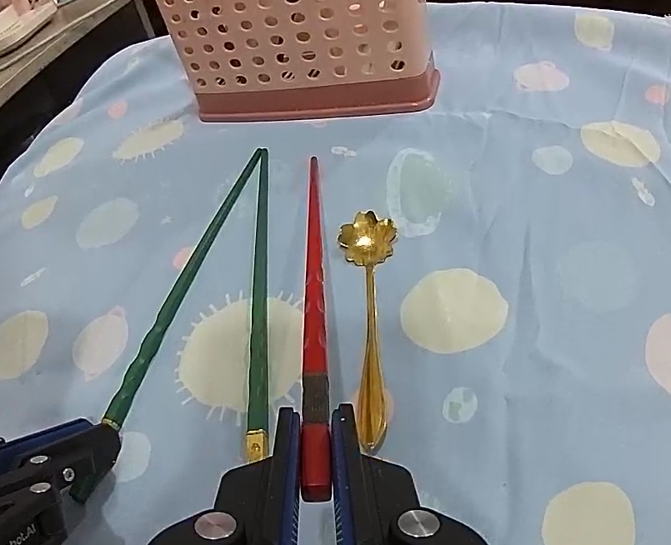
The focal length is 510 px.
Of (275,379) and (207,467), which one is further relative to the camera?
(275,379)

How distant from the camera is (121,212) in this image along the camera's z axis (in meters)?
0.33

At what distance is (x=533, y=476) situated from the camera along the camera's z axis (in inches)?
6.42

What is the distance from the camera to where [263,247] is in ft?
0.89

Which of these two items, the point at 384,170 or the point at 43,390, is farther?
the point at 384,170

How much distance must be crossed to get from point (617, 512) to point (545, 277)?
110 millimetres

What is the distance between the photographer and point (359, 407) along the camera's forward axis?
0.20 metres

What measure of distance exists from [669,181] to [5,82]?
0.61 meters

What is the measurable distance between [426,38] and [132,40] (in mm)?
616

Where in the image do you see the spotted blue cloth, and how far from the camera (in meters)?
(648, 237), 0.222 meters

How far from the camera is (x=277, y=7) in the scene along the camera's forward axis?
30.1 centimetres

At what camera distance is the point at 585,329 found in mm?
198

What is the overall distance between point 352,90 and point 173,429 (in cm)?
24.7

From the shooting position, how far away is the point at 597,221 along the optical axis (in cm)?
23.6

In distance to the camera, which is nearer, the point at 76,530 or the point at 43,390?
the point at 76,530

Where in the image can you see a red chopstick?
(315,304)

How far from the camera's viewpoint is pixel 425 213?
26.5cm

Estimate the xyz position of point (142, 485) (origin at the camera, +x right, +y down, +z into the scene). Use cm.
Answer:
(-7.9, 8.7, 19.0)

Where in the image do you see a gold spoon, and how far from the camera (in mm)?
(371, 337), 219 mm

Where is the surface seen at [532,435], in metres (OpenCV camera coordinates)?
(0.072, 0.059, 0.173)
